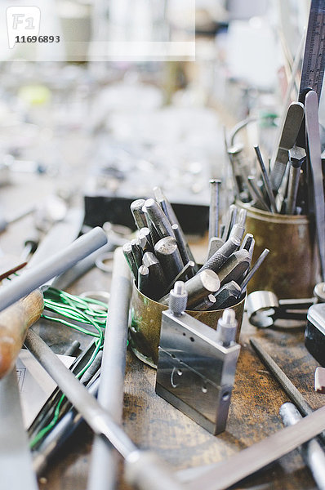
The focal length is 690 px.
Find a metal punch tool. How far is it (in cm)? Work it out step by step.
Pixel: (197, 363)
Endpoints: (180, 281), (211, 433)
Size in the image = √((211 - 180)² + (433 - 281)²) = 155 px
True size ≈ 9.1 cm
Depth = focal length · true size / size in the image = 690 · 9.1 / 155 = 40.5 cm
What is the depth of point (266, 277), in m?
0.517
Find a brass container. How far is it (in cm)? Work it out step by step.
Pixel: (153, 321)
Endpoints: (130, 330), (242, 311)
Size in the image = √((242 - 130)² + (330 - 311)²) = 114 px
True size ≈ 7.4 cm
Depth = focal length · true size / size in the image = 690 · 7.4 / 114 = 44.8 cm
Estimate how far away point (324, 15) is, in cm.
48.2
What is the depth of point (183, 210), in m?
0.651
